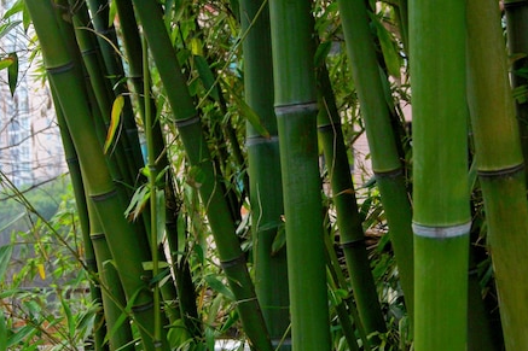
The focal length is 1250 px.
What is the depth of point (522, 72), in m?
1.877
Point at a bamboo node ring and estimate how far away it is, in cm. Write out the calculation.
Position in the image: (441, 230)
Edge pixels: (412, 230), (470, 228)
Apparent size = √((470 − 412)² + (230 − 228)²) = 58 px
Real size ≈ 6.3 cm
Distance from the camera = focal length × real size ÷ apparent size = 1250 × 6.3 ÷ 58 = 135.8 cm
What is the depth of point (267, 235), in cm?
185.7
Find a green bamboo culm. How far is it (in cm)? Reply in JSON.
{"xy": [369, 316], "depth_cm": 211.5}
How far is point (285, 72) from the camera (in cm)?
163.4
